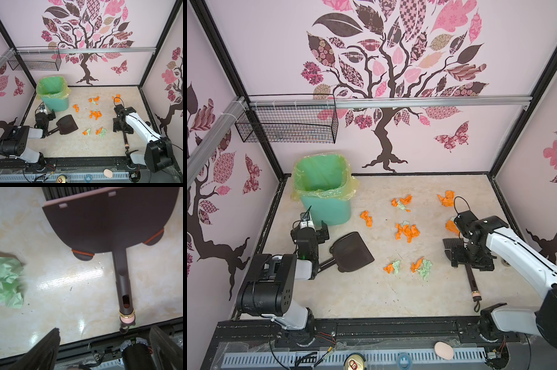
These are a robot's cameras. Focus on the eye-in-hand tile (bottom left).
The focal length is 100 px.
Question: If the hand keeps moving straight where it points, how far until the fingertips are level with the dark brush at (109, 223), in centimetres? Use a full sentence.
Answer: Projected onto the approach axis, the distance from the fingertips to the dark brush at (109, 223) comes to 5.8 centimetres.

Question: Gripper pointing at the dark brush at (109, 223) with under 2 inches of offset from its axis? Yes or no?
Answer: no

